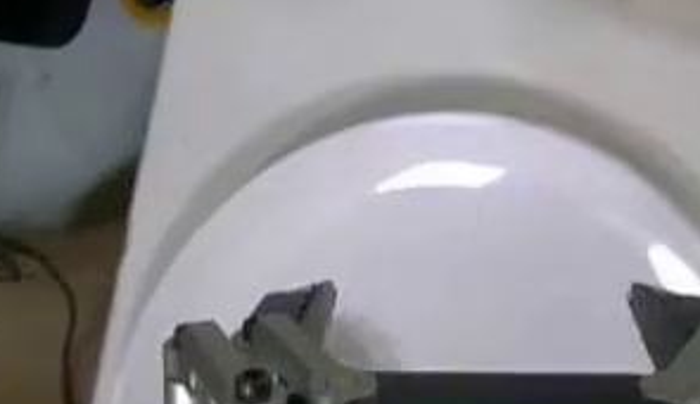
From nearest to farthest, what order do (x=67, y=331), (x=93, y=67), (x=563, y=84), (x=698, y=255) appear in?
(x=698, y=255), (x=563, y=84), (x=93, y=67), (x=67, y=331)

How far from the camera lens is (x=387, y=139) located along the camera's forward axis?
37.9 centimetres

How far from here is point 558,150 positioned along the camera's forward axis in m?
0.375

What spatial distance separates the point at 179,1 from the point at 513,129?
0.623 feet

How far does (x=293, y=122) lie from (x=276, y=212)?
0.053 meters

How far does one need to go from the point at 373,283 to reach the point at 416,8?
5.72 inches

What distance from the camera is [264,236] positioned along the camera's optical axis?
0.389 metres

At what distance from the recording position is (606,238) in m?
0.384

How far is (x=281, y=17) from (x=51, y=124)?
62.5 centimetres

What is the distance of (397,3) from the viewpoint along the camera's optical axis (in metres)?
0.413

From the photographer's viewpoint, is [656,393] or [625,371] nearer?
[656,393]

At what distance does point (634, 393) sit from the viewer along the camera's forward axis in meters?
0.163

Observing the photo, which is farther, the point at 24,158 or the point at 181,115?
the point at 24,158

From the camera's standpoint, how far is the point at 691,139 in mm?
397

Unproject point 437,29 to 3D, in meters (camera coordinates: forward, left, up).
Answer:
(0.410, -0.047, 0.091)

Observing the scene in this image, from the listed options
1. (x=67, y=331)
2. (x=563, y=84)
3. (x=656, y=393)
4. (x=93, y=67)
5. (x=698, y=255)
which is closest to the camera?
(x=656, y=393)

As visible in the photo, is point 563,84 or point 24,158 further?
point 24,158

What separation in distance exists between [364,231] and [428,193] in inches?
1.44

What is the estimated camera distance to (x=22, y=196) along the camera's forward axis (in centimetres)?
98.0

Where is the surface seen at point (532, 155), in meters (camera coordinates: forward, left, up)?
(0.378, -0.090, 0.022)

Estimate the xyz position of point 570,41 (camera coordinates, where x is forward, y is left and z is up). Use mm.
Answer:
(405, -118, 85)

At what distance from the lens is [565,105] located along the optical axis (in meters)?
0.403

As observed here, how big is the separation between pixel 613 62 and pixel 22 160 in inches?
30.08
